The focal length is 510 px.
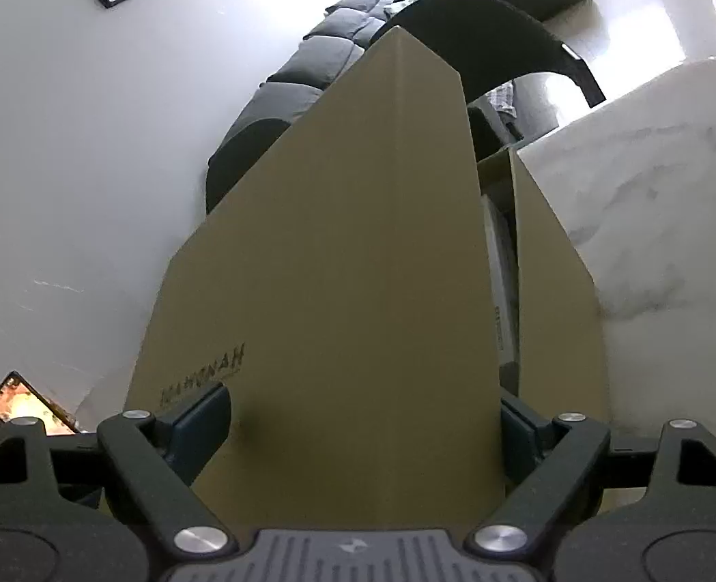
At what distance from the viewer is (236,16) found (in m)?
1.913

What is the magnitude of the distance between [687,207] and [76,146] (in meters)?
1.306

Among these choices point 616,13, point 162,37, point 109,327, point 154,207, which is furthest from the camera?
point 616,13

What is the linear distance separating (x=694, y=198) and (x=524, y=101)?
1.479 m

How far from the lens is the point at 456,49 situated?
0.808 metres

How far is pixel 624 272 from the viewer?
29.8cm

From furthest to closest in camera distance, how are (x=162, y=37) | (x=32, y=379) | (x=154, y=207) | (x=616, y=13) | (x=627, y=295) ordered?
(x=616, y=13), (x=162, y=37), (x=154, y=207), (x=32, y=379), (x=627, y=295)

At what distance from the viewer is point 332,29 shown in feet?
7.123

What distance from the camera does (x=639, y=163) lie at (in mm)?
344

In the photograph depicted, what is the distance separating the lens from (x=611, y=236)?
32.3 centimetres

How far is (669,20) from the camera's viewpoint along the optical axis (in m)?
1.682

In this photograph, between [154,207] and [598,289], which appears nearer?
[598,289]

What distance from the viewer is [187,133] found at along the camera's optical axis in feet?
4.820

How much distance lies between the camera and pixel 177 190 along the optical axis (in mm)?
1372

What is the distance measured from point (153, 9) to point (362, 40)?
0.957 metres

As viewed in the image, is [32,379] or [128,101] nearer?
[32,379]

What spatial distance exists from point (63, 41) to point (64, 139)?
14.19 inches

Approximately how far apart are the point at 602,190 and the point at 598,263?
76mm

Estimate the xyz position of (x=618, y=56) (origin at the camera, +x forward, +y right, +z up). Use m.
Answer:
(1.788, 1.104, 0.972)

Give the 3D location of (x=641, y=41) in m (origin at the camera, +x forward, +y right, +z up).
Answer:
(1.740, 1.214, 1.042)

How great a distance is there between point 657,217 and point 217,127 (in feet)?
5.029

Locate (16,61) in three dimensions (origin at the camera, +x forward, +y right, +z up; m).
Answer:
(1.030, -0.908, 0.600)
